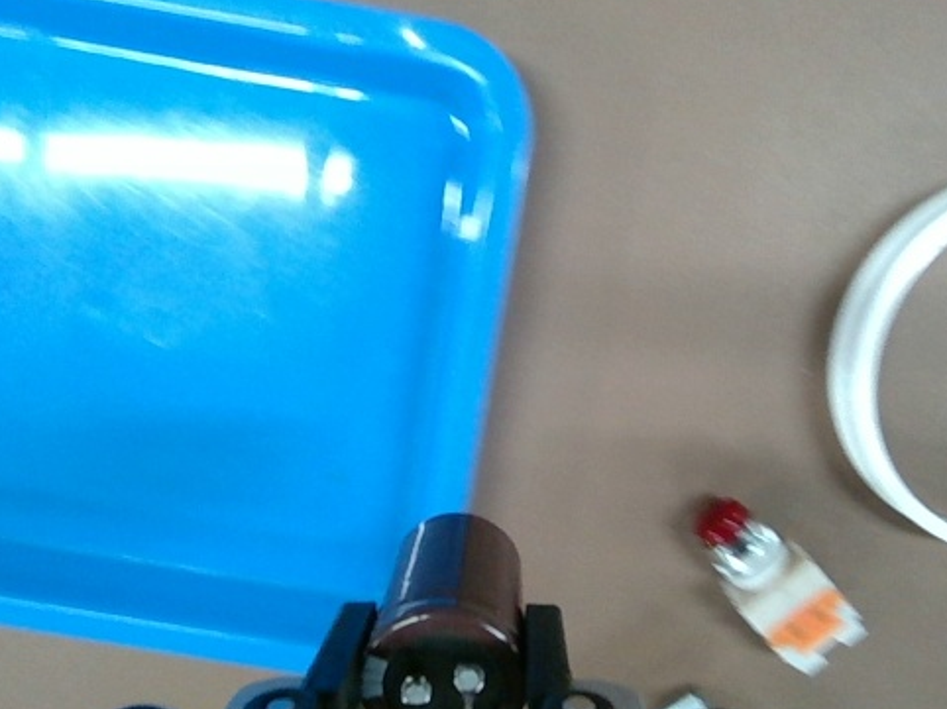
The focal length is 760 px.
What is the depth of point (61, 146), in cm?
30.5
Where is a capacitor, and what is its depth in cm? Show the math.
Position in the image: (443, 639)
Endpoints: (375, 630), (524, 636)
Apparent span = √((524 - 375)² + (636 - 630)²) = 149 px
Real span ≈ 2.7 cm
Depth = focal length · real span / apparent span = 760 · 2.7 / 149 = 13.8 cm
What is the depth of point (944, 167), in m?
0.31
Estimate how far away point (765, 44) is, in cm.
30.0
